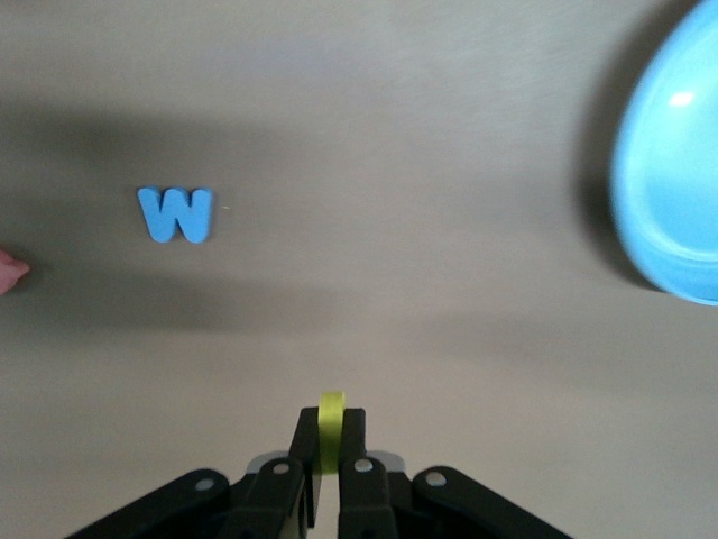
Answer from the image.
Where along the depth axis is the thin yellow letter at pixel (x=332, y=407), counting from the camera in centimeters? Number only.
15.4
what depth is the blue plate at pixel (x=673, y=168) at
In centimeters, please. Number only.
25.0
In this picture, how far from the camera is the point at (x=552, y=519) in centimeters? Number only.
37.4
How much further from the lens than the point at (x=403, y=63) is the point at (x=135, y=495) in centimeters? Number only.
9.9
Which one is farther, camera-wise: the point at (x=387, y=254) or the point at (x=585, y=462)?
point at (x=585, y=462)
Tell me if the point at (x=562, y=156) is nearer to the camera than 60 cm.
yes
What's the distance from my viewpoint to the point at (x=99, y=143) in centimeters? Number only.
23.0
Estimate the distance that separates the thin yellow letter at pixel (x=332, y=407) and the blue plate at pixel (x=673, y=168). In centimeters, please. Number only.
24.0
